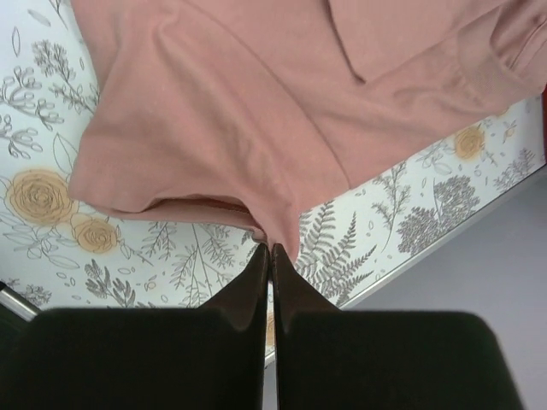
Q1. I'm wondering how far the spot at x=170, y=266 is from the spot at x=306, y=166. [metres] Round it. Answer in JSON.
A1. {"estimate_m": 0.13}

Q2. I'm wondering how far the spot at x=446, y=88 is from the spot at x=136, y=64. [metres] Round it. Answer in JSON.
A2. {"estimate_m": 0.21}

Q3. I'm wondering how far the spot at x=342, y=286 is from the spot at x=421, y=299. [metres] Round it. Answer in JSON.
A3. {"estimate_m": 0.08}

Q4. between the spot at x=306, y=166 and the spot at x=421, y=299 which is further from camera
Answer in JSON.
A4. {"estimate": "spot at x=421, y=299"}

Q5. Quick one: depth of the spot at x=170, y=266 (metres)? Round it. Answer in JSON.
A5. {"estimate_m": 0.26}

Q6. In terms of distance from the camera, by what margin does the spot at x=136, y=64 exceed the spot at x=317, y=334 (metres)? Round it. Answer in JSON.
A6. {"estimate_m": 0.15}

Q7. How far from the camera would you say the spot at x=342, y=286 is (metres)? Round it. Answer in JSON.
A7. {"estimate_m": 0.31}

